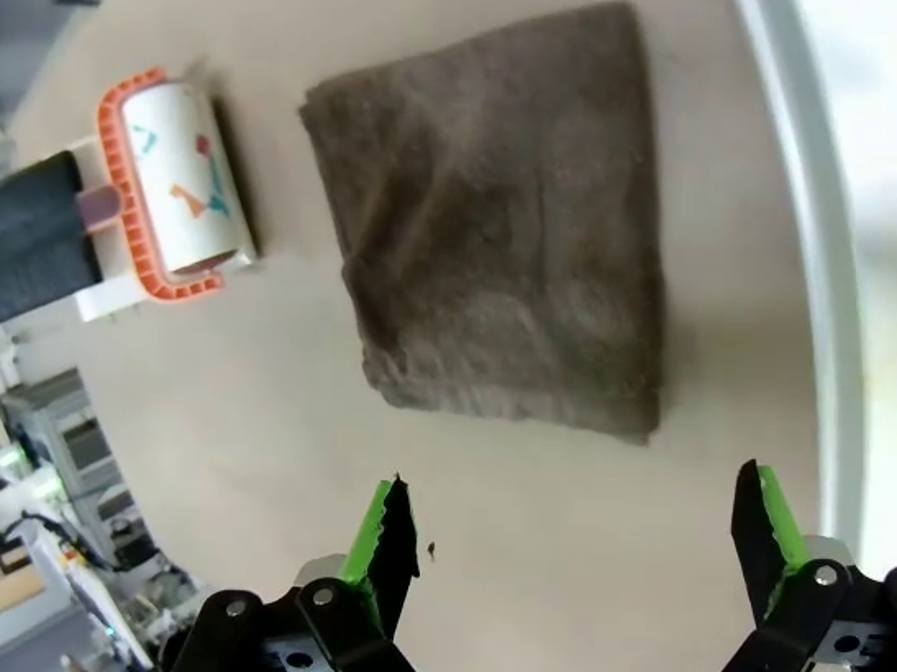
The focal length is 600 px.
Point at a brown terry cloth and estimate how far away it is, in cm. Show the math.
Location: (486, 164)
Edges: (461, 42), (555, 421)
Size in pixels = √((555 - 461)² + (421 - 42)²) = 390 px
True size ≈ 15.5 cm
Depth = focal length · true size / size in pixels = 600 · 15.5 / 390 = 23.8 cm
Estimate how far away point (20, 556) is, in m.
2.028
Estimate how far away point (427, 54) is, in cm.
22.4
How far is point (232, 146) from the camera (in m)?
0.327
